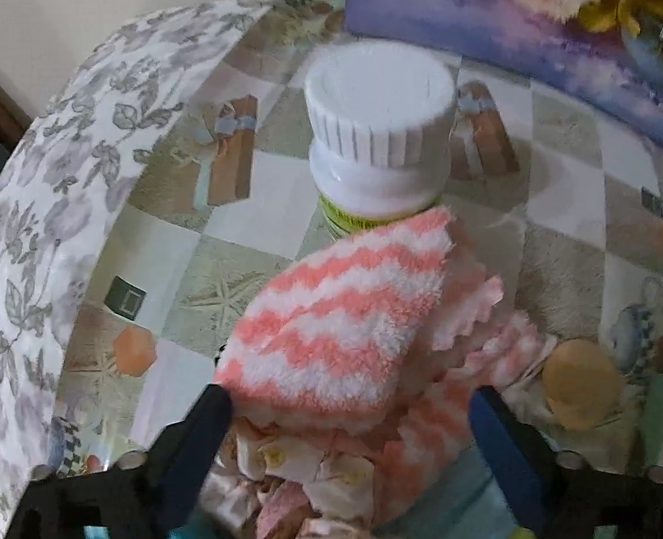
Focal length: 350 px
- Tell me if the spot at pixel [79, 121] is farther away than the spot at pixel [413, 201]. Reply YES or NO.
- YES
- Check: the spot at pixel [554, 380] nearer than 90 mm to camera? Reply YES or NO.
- NO
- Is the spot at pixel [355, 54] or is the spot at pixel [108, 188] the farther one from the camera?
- The spot at pixel [108, 188]
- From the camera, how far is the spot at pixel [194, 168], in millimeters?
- 214 mm
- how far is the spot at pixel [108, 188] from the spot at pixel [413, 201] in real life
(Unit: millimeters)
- 236 mm
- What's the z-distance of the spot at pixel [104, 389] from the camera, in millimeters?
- 170 mm
